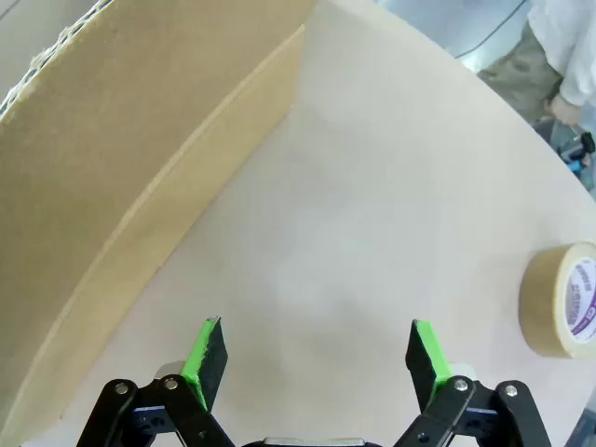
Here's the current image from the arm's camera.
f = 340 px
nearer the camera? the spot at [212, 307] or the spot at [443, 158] The spot at [212, 307]
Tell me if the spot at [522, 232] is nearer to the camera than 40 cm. Yes
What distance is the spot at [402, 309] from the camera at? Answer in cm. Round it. About 26 cm
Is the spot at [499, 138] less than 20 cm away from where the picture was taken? No
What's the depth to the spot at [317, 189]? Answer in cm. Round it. About 27 cm
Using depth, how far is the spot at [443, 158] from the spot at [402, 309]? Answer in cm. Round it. About 14 cm
